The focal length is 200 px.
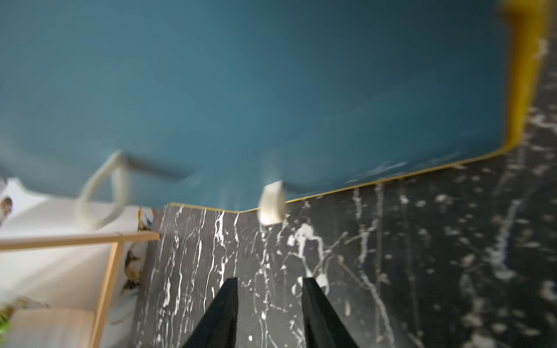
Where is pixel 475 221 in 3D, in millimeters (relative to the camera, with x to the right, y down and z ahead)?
(83, 17, 78)

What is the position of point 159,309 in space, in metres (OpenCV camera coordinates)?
(-0.193, 0.216, 0.339)

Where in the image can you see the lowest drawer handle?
(271, 205)

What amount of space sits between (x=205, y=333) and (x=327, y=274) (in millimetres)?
82

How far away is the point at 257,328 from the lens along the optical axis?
15.6 centimetres

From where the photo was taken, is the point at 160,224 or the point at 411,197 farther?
the point at 160,224

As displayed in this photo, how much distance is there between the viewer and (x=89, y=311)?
40.9 cm

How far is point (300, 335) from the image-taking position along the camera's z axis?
0.126m

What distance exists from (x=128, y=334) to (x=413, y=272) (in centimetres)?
65.2

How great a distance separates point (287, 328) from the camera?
0.442 feet

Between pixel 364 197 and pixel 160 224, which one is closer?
pixel 364 197

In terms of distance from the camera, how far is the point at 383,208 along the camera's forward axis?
4.08 inches

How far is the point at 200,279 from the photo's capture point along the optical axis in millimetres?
248

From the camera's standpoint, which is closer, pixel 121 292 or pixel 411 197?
pixel 411 197

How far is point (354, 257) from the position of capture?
11.0 cm

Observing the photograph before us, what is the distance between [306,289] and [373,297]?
0.039 metres

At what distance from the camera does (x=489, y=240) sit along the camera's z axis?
2.94 inches

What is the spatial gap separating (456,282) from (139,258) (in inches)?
25.95
